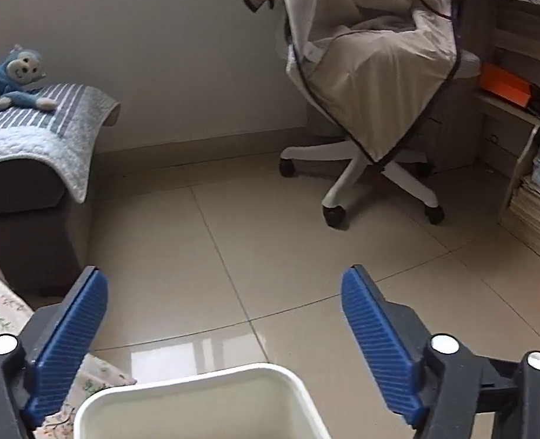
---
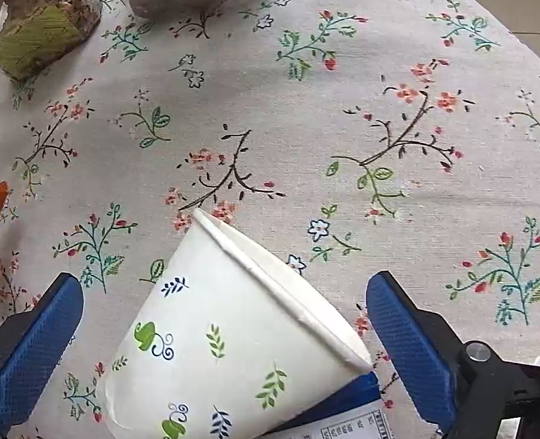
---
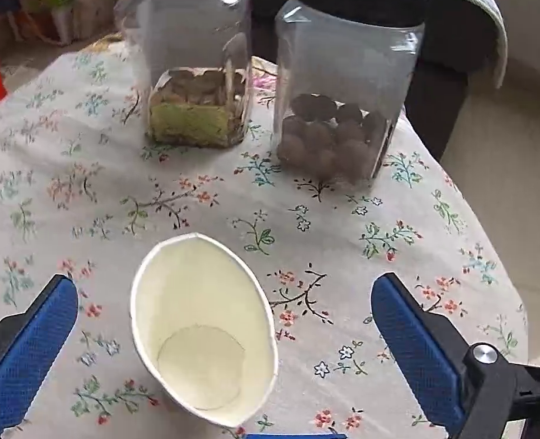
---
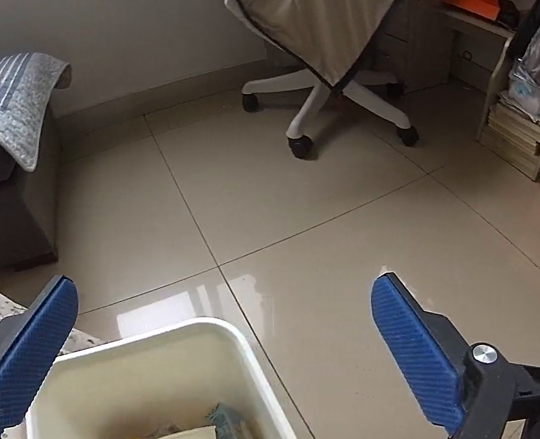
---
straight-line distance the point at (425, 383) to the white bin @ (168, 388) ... 341mm.
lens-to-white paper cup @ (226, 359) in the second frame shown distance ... 95mm.
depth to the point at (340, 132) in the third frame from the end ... 155mm.
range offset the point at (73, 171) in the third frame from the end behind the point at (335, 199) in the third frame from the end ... 31mm.
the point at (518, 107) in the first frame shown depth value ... 1033mm.
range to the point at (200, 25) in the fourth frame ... 1100mm.
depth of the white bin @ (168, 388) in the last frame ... 355mm.
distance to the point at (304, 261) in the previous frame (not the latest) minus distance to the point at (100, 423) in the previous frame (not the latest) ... 75mm.
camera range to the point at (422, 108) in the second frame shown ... 149mm.
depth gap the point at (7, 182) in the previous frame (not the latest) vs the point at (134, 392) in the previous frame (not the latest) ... 86mm.
